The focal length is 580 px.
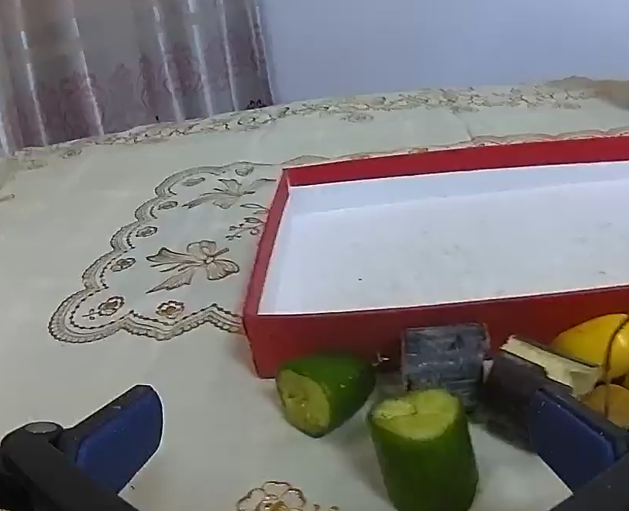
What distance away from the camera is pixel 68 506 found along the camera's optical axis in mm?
71

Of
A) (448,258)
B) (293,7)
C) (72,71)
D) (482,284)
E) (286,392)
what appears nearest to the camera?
(286,392)

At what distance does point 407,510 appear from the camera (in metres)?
0.176

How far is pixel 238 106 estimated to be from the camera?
146.2cm

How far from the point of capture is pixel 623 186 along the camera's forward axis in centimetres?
38.1

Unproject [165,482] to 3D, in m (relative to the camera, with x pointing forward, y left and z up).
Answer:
(0.206, 0.058, -0.087)

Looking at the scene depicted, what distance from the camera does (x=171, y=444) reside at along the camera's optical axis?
0.739 ft

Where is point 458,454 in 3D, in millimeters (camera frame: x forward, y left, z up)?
(167, -44, -61)

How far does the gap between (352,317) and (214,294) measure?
120 millimetres

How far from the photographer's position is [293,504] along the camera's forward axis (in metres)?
0.190

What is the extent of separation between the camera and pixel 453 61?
1.241m

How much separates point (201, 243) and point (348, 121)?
29.1 cm

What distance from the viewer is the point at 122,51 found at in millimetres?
1083

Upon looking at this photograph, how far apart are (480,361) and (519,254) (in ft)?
0.439

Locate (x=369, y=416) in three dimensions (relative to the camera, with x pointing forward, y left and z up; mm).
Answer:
(177, -17, -50)

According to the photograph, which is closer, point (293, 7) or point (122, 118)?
point (122, 118)

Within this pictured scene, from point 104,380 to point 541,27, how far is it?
1.176m

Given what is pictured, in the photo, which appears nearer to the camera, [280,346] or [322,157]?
[280,346]

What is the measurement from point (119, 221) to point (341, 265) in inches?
8.49

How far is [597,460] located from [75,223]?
463 millimetres

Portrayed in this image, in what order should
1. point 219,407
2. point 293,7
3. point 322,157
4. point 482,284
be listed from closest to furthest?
point 219,407, point 482,284, point 322,157, point 293,7

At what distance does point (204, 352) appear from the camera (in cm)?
28.3

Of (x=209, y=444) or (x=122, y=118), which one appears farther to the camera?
(x=122, y=118)
